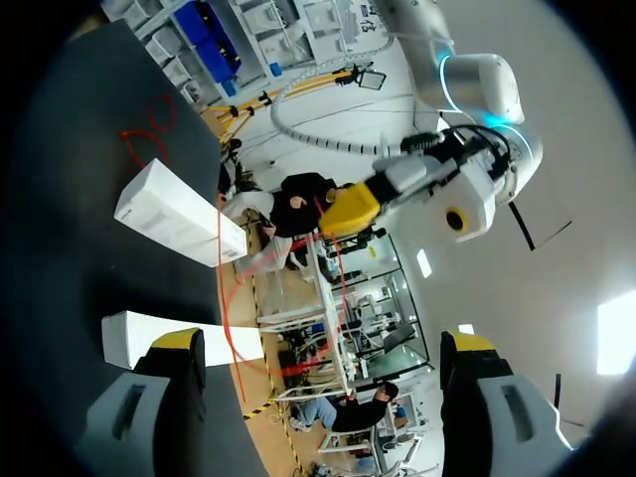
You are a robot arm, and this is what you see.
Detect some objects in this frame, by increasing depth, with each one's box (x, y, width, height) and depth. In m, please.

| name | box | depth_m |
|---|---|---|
| white box | [114, 159, 133, 108] | 0.230 |
| white box | [180, 80, 23, 24] | 1.190 |
| white table | [257, 234, 97, 166] | 1.717 |

